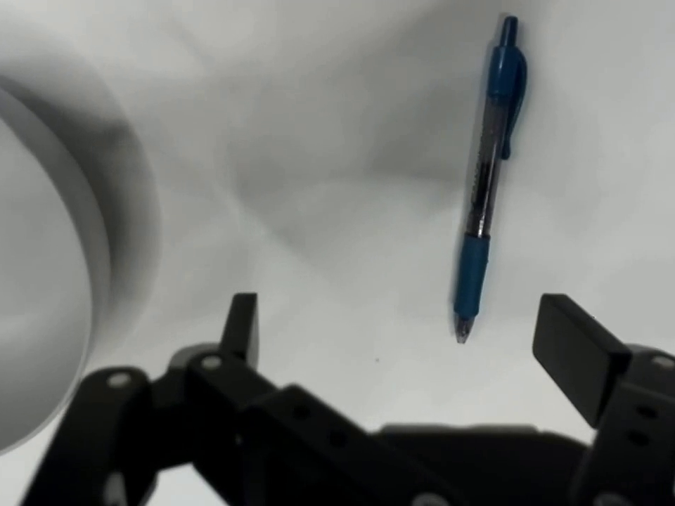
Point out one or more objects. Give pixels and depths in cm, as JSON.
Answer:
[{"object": "pen", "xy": [486, 176], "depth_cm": 22.6}, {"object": "counter", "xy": [337, 309], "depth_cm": 25.2}]

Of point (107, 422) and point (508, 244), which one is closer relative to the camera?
point (107, 422)

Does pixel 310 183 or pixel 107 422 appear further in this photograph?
pixel 310 183

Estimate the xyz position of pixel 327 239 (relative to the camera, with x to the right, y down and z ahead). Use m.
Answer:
(-0.005, -0.006, 0.239)

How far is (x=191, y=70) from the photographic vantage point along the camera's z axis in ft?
0.698

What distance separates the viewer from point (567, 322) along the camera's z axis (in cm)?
14.5

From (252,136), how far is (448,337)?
0.134 meters

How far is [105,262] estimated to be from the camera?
0.199 meters

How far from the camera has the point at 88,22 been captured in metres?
0.205

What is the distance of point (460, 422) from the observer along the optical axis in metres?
0.274

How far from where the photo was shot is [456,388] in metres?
0.267

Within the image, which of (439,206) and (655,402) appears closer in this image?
(655,402)

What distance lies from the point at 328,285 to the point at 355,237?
0.027 metres

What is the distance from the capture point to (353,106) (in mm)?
219

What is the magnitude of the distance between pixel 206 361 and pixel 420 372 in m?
0.171

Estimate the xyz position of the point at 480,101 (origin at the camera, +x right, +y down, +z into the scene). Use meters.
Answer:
(0.059, -0.063, 0.219)

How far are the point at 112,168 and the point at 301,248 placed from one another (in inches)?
3.68

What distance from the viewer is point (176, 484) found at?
0.288 m
